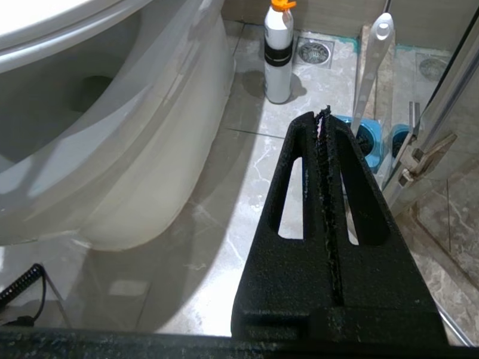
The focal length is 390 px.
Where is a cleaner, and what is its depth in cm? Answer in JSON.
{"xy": [279, 19], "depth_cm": 73.7}
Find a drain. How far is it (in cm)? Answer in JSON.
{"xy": [313, 52], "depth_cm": 104.1}
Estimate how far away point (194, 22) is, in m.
0.49
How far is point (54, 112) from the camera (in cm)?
60.1
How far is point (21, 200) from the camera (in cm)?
34.3
